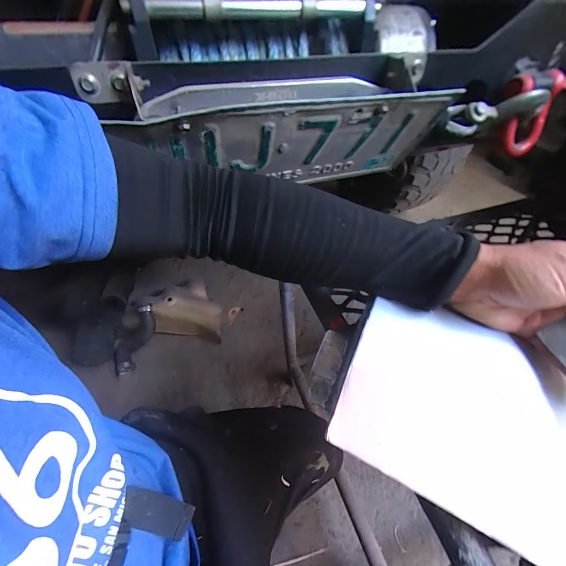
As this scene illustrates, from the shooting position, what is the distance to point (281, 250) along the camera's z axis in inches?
9.49

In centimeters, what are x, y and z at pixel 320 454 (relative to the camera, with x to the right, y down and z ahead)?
(6.2, 28.5, 48.0)

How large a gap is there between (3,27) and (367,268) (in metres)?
0.421

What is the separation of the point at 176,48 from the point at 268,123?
14.2cm

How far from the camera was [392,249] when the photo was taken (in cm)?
23.0

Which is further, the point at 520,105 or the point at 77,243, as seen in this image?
the point at 520,105

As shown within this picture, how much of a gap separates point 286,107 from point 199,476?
0.473 metres

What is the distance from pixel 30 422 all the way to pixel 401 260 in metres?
0.277

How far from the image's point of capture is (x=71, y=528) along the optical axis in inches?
7.96

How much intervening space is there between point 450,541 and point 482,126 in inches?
19.04

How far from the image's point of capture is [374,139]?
367 millimetres

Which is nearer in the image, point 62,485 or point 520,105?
point 62,485

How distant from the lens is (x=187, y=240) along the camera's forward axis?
241mm

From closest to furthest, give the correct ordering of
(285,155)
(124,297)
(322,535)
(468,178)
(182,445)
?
(285,155), (182,445), (322,535), (124,297), (468,178)

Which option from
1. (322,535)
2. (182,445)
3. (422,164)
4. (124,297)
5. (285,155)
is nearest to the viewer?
(285,155)

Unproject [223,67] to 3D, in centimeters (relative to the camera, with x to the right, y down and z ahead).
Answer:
(-5.9, -21.3, 28.7)

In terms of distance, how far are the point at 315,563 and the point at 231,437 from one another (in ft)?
1.065

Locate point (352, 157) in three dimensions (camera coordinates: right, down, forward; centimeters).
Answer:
(9.5, -17.0, 39.2)

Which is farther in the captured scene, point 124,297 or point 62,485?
point 124,297

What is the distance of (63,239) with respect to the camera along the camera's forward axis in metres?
0.187

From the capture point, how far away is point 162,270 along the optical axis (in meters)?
1.185

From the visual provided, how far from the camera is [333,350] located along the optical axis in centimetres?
28.0

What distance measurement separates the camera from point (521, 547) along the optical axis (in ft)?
0.576
